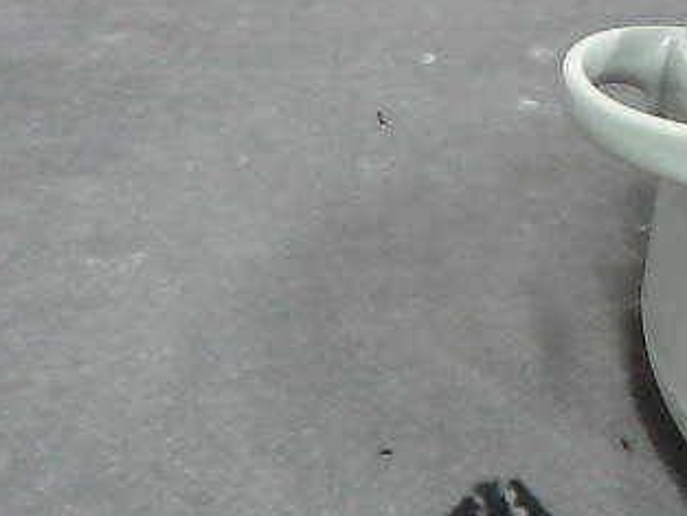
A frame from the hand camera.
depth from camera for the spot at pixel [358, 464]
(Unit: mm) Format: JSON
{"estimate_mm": 298}
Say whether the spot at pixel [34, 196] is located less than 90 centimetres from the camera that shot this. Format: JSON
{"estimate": true}
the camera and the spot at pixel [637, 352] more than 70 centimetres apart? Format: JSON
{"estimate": false}
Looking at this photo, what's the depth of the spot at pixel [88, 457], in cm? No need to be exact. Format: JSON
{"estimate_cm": 31}
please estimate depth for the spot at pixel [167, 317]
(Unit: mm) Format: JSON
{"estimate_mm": 374}
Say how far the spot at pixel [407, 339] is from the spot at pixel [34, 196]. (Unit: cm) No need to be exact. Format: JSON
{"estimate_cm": 20}
